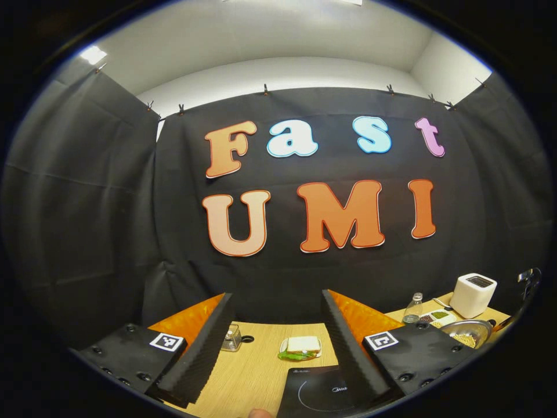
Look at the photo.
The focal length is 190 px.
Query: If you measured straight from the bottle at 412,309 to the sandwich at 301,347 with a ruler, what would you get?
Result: 36.1 cm
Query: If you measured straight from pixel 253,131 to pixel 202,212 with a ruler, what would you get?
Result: 48.2 cm
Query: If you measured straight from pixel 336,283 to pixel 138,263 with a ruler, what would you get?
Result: 81.6 cm
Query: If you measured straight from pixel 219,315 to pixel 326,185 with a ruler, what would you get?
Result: 67.1 cm
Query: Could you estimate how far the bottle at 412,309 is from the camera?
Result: 35.3 cm
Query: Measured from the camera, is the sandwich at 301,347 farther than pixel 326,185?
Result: no
